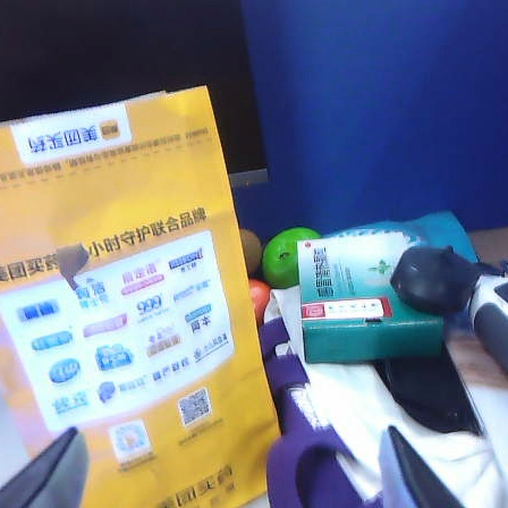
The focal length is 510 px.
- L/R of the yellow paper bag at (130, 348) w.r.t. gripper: Left
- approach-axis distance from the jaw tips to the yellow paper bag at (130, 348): 14.9 centimetres
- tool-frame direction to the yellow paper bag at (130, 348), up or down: Down
